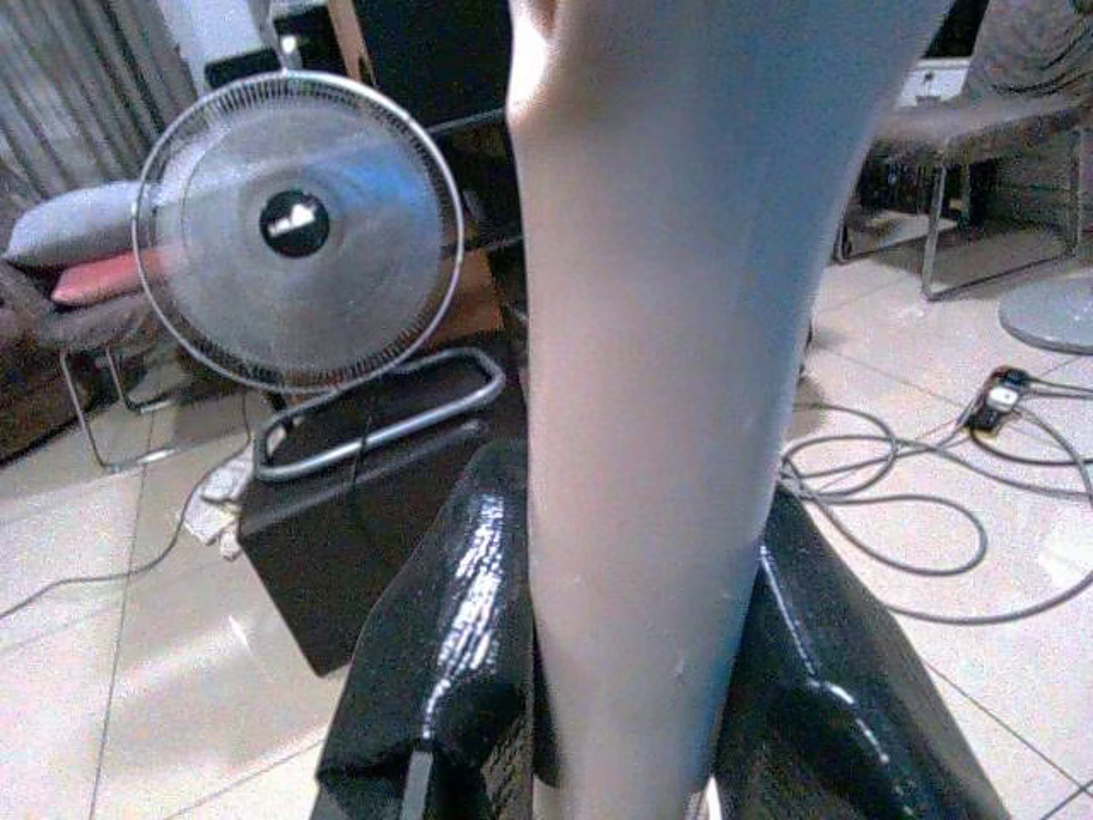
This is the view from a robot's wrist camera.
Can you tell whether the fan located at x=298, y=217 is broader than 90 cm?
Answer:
no
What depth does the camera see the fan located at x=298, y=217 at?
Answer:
895 mm from the camera.
